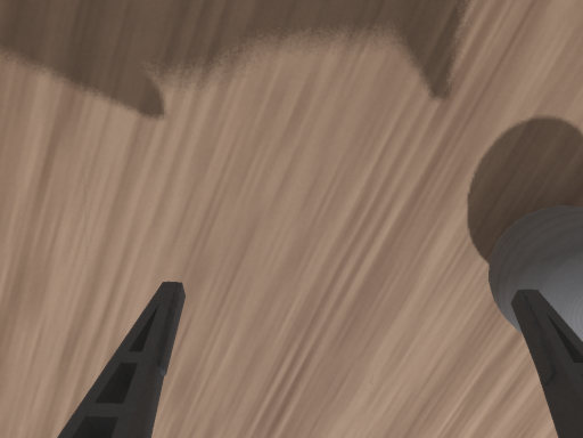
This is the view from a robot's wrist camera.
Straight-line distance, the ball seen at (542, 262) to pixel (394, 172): 4.6 cm.
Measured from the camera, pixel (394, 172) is 14.0 cm away.
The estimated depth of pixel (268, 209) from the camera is 14.2 cm.
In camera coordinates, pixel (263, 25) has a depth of 12.3 cm.
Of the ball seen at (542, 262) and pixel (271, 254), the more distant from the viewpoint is pixel (271, 254).
